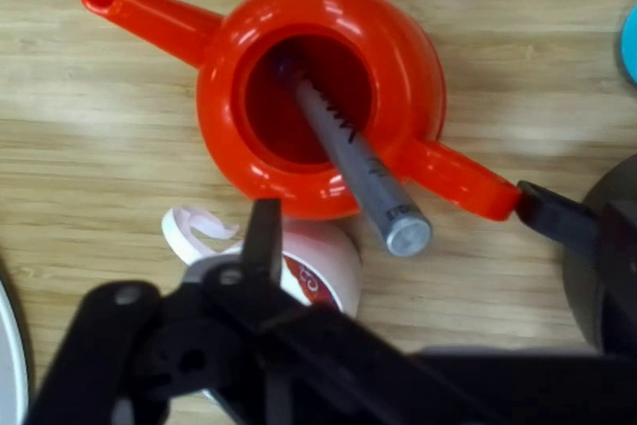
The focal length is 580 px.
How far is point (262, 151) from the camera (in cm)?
22.4
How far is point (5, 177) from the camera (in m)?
0.341
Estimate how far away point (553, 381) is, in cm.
9.0
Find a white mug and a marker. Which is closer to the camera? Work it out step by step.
White mug: pixel (322, 266), depth ≈ 23.3 cm
Marker: pixel (385, 202), depth ≈ 16.6 cm
Comparison: 16.6 < 23.3
Answer: marker
